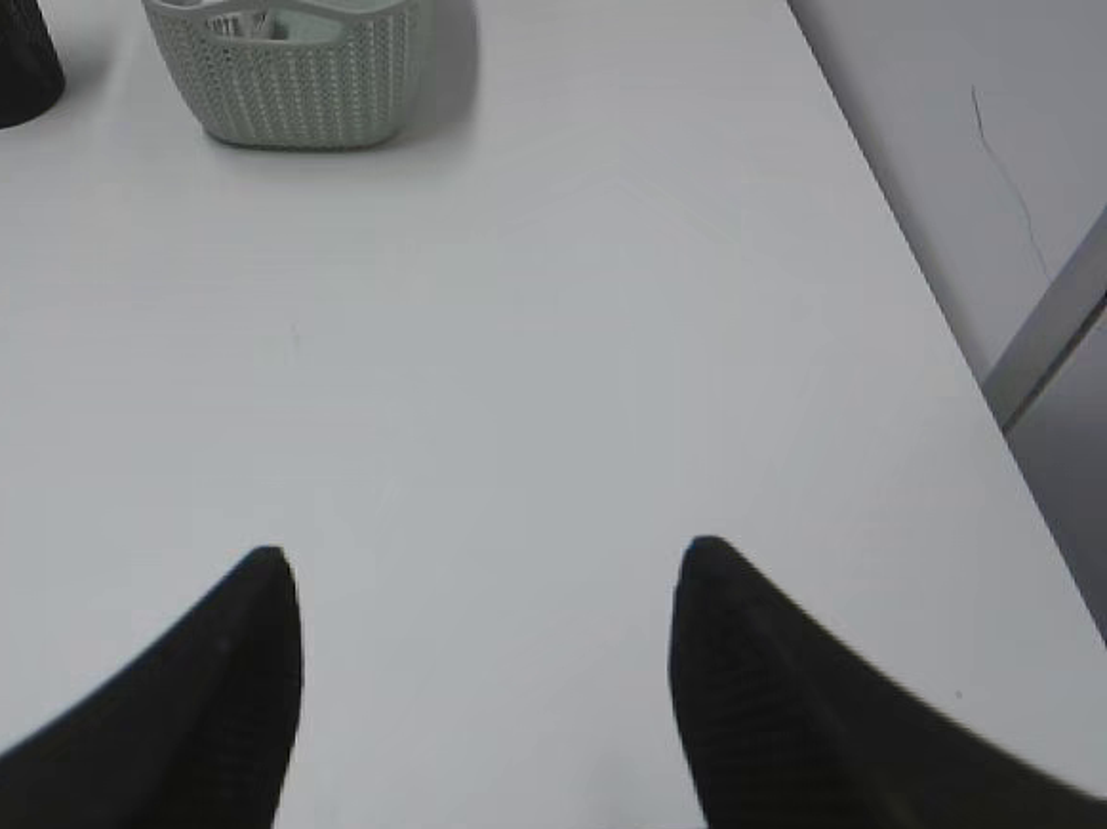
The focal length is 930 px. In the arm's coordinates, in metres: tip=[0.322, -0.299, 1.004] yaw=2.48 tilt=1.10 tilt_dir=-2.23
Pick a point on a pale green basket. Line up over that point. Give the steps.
Pale green basket: at (292, 75)
Going straight down, the gripper lands: below the image
Error right in the image ≈ -0.097 m
Error up in the image ≈ 0.392 m
Image right, in the arm's axes = (cos(yaw), sin(yaw)) = (cos(2.48), sin(2.48)) = (-0.789, 0.614)
Image up, in the arm's axes = (-sin(yaw), cos(yaw)) = (-0.614, -0.789)
Move = error right · image right + error up · image up = -0.097 · (-0.789, 0.614) + 0.392 · (-0.614, -0.789) = (-0.164, -0.369) m
Goal = tip + move = (0.322, -0.299) + (-0.164, -0.369) = (0.158, -0.668) m
Length of the move = √((-0.164)² + (-0.369)²) = 0.404 m
Lined up before the move (within 0.02 m)? 0.404 ≥ 0.02, so no
